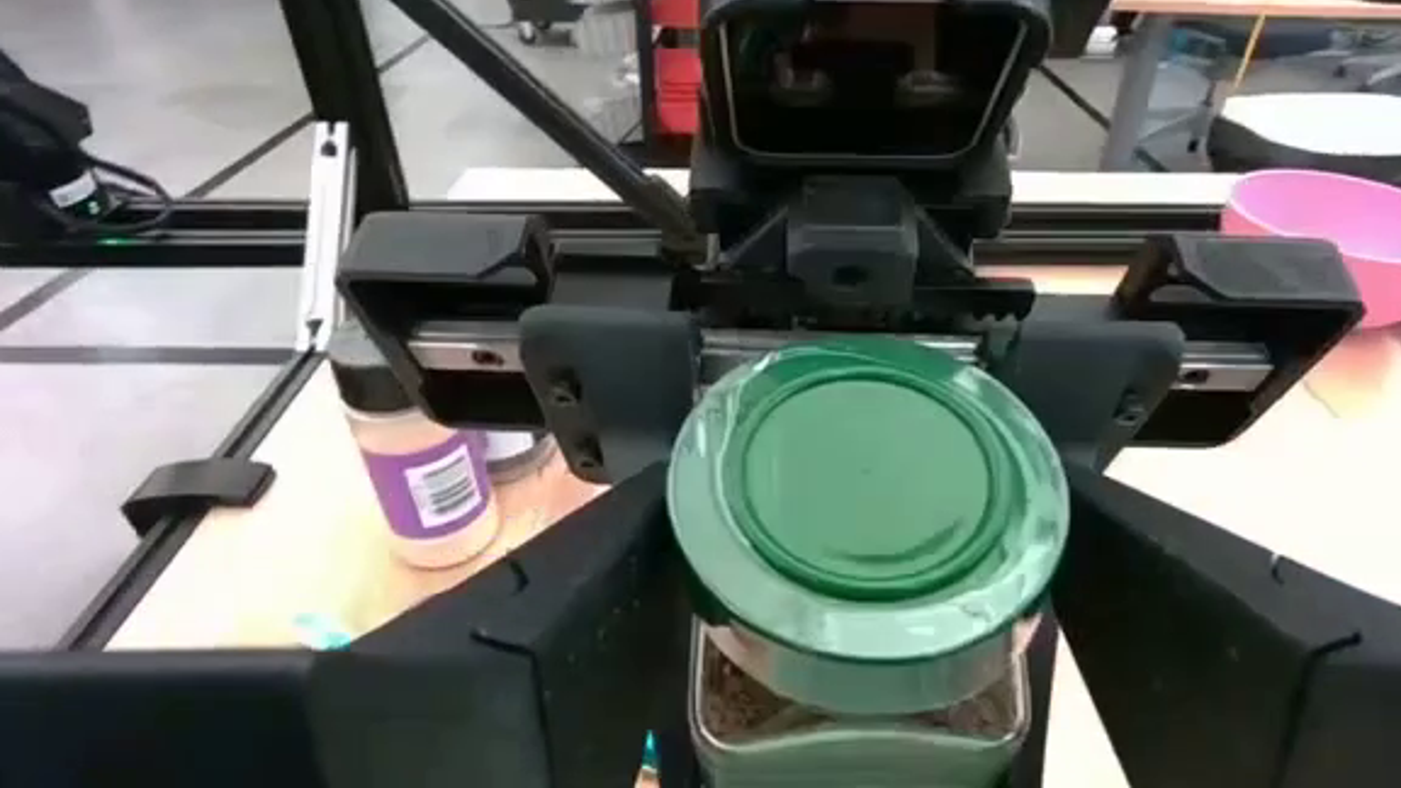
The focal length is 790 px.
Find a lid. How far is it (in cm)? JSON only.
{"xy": [871, 509], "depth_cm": 8.5}
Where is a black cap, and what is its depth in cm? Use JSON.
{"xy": [375, 395], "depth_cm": 29.6}
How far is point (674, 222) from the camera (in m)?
0.569
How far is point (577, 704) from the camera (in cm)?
6.6
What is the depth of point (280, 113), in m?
3.046
